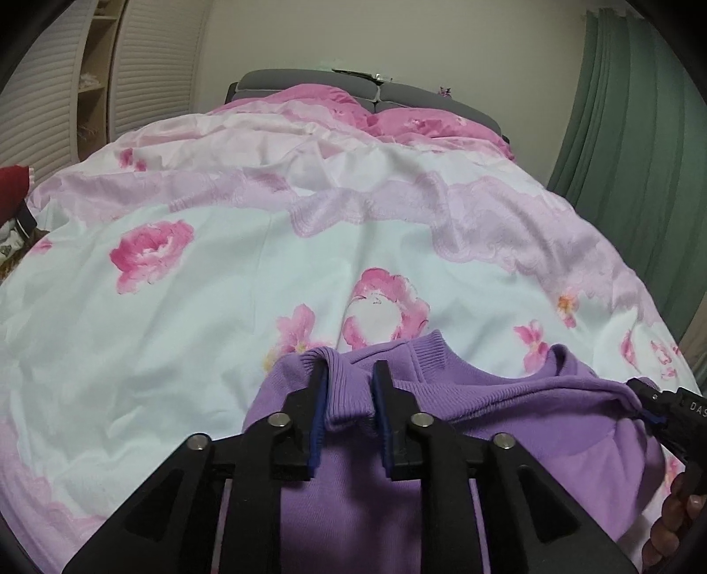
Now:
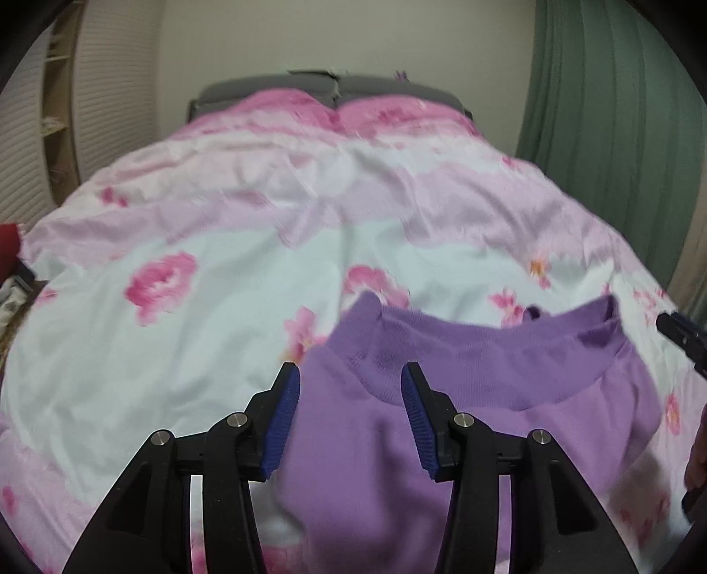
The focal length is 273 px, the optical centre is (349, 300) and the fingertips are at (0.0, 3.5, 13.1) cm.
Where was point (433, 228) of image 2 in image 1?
[463, 243]
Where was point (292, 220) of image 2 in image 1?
[309, 207]
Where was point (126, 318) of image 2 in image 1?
[105, 281]
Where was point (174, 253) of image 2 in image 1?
[172, 220]
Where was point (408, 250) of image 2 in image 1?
[434, 260]
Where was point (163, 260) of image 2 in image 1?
[159, 226]
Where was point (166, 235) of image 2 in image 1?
[171, 202]
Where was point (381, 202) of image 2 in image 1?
[410, 206]
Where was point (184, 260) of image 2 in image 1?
[181, 230]
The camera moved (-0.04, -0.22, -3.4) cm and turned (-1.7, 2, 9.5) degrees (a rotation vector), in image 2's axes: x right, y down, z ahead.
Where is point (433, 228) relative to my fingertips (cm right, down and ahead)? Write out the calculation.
In image 1: (463, 243)
Lens distortion: too large to triangulate
Estimated depth ≈ 28.6 cm
Right of the camera ≈ 9.4 cm
Down from the camera ≈ -7.9 cm
Offset = (right, down, depth) − fingertips = (9.4, -7.9, 28.6) − (0.0, 3.5, 13.1) = (9.4, -11.4, 15.5) cm
Between the fingers? no
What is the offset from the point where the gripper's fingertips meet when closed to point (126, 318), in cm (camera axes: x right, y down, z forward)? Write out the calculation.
In image 1: (105, 281)
Lens distortion: too large to triangulate
Estimated depth ≈ 16.3 cm
Right of the camera ≈ -17.8 cm
Down from the camera ≈ 1.4 cm
Offset = (right, down, depth) − fingertips = (-17.8, 1.4, 16.3) − (0.0, 3.5, 13.1) = (-17.8, -2.1, 3.2) cm
Between the fingers? no
